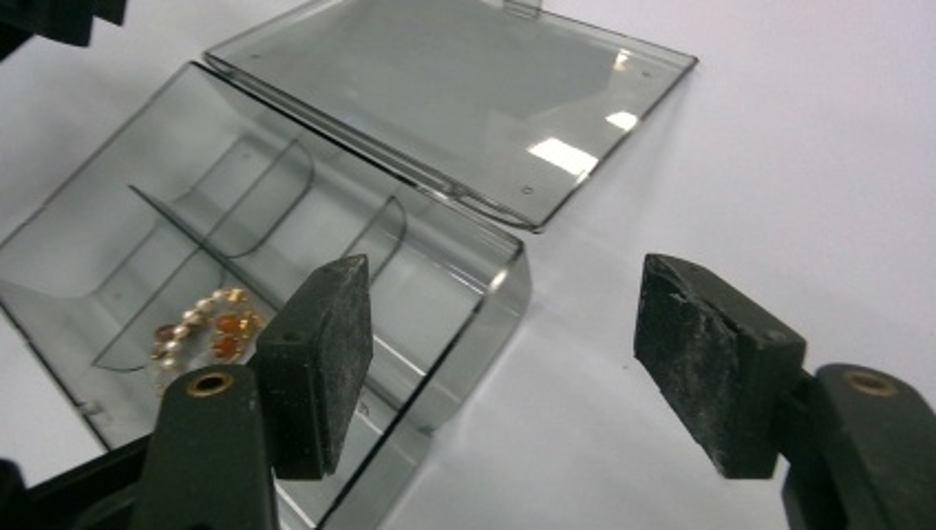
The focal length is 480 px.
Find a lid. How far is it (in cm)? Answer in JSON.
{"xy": [486, 93], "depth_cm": 22.5}
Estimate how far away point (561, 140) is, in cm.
20.5
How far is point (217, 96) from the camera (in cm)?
22.8
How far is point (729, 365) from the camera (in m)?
0.069
